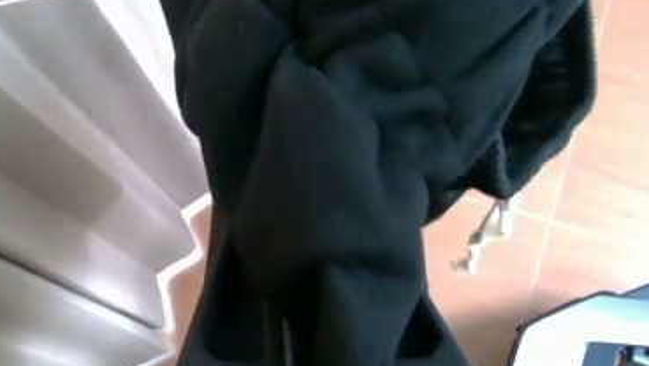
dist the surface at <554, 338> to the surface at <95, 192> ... 84.7cm
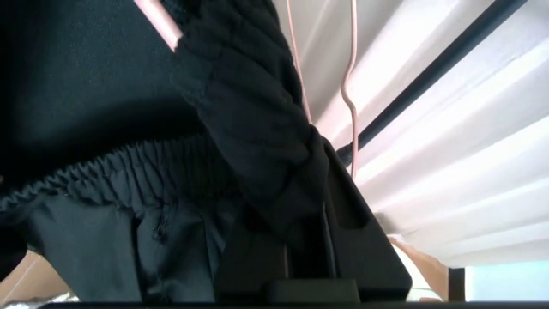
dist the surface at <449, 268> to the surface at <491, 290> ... 21.6cm
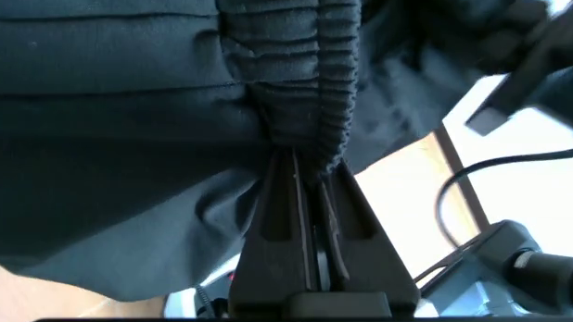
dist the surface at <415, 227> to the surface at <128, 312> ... 130.2cm
